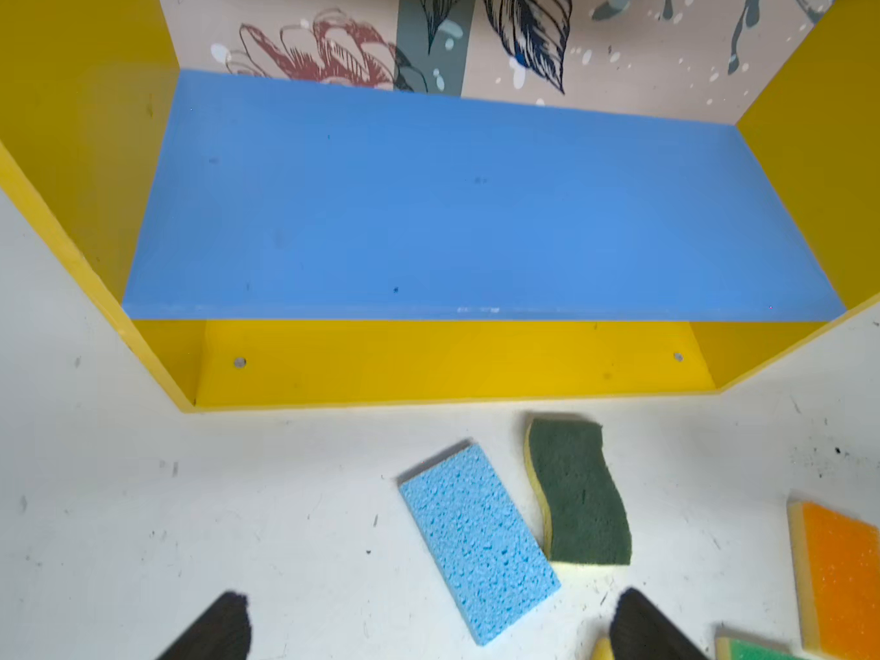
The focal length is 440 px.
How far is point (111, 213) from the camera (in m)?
0.23
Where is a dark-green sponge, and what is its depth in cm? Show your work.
Location: (579, 496)
Endpoints: (539, 499), (614, 484)
Apparent size = √((614 − 539)² + (499 − 484)²) = 76 px
Real size ≈ 6.6 cm
Depth = focal length × real size / apparent size = 440 × 6.6 / 76 = 38.2 cm
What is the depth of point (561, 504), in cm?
35.1
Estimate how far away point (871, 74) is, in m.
0.31
